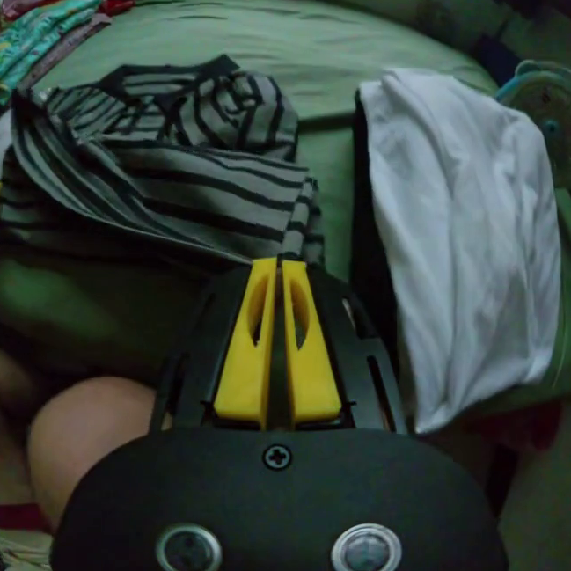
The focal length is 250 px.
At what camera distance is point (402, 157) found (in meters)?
0.143

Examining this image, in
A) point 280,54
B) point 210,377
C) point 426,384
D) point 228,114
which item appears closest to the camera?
point 210,377

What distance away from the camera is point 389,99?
172 mm

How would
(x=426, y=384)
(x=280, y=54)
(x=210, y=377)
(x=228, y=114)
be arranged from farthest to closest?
1. (x=280, y=54)
2. (x=228, y=114)
3. (x=426, y=384)
4. (x=210, y=377)

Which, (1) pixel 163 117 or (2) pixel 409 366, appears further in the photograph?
(1) pixel 163 117

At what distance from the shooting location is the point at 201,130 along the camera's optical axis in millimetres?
238

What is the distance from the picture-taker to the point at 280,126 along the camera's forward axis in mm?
253

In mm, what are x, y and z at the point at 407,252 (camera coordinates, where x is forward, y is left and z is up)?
(112, -60, 16)

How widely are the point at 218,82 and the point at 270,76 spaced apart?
4.00 inches

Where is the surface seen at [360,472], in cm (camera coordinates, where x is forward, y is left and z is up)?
(4.4, -1.6, -4.1)

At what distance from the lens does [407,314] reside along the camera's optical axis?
102mm

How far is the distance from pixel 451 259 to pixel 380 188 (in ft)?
0.214

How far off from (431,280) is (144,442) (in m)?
0.123

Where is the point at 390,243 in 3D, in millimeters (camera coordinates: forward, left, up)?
(125, -57, 22)

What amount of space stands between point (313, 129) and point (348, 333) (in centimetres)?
30.0

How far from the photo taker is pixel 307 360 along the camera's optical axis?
7.5cm

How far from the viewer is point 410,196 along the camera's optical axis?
128mm

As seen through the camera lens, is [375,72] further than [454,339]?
Yes

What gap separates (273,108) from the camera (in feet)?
0.822

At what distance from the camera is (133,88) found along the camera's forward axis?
26.9cm

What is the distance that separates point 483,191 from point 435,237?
49 mm

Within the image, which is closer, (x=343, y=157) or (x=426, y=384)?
(x=426, y=384)

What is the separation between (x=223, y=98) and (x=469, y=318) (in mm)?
366
